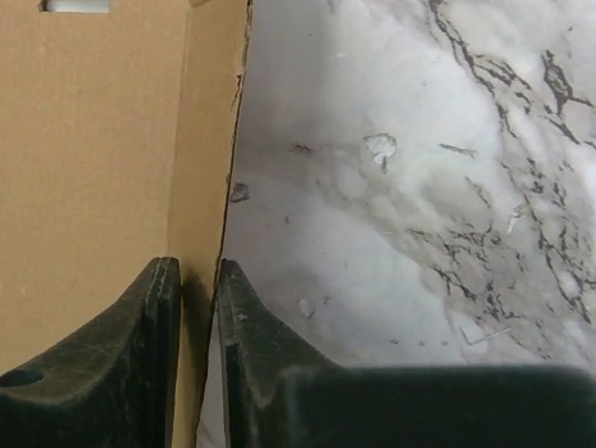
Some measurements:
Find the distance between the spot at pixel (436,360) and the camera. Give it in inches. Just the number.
6.7
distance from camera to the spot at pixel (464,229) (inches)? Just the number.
6.4
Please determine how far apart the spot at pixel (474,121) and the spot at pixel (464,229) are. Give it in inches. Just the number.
1.2
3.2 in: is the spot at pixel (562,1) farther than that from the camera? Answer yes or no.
Yes.
